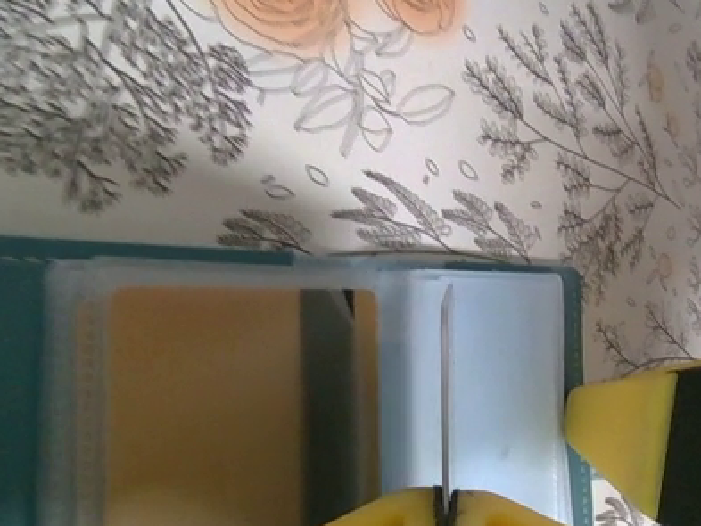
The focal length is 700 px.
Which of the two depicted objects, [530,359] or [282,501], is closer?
[282,501]

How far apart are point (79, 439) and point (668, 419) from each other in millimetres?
125

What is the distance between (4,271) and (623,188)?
0.19m

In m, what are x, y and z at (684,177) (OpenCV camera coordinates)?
(0.129, -0.033, 0.256)

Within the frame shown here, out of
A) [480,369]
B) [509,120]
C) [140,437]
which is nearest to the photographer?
[140,437]

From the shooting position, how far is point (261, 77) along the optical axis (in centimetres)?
14.2

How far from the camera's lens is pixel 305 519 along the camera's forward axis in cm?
13.1

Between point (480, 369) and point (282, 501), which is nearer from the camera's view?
point (282, 501)

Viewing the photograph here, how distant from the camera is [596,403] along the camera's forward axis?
0.578 ft

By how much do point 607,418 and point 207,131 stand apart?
0.12m

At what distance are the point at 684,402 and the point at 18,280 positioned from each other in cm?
13.8

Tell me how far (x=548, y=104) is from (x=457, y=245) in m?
0.06

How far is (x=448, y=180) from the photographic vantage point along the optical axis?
6.85 inches

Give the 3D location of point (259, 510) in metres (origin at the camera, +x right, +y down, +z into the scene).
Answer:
(-0.016, 0.044, 0.126)

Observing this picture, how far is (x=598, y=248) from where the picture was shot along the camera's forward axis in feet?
0.70

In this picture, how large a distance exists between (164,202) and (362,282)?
0.139 ft

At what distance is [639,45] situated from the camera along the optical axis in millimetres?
240

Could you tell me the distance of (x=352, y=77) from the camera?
15.7 centimetres

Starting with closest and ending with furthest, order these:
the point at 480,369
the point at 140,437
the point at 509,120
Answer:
the point at 140,437 < the point at 480,369 < the point at 509,120

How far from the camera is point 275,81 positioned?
0.14m

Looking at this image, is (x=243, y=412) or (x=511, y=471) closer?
(x=243, y=412)

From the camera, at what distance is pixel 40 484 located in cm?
10.9

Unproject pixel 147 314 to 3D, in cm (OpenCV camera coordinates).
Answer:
(-3.3, 0.8, 11.7)
